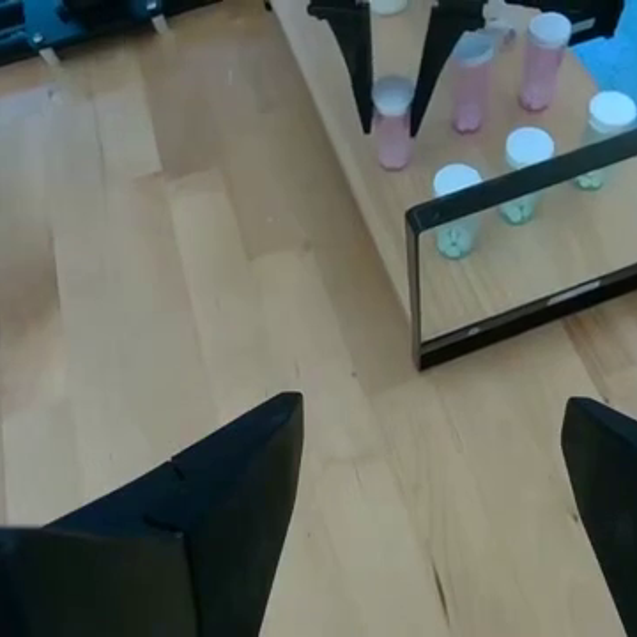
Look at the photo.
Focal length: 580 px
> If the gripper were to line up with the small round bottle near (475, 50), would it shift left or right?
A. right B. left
A
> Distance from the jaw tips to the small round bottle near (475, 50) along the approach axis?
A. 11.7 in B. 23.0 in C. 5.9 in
A
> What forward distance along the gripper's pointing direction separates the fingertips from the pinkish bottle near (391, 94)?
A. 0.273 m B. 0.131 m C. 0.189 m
A
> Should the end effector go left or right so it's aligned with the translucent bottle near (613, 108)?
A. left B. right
B
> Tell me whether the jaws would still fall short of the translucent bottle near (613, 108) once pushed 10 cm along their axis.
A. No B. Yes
B
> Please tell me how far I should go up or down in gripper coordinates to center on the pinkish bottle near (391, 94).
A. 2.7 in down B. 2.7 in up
B
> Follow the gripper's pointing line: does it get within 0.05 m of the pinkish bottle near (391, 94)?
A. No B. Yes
A
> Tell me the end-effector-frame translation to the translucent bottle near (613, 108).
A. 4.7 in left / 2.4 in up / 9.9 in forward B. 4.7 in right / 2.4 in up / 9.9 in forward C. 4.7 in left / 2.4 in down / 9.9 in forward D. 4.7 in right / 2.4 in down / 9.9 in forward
B
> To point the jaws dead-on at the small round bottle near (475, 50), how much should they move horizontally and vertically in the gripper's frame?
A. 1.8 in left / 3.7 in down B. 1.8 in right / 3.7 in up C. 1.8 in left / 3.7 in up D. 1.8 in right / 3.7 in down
B
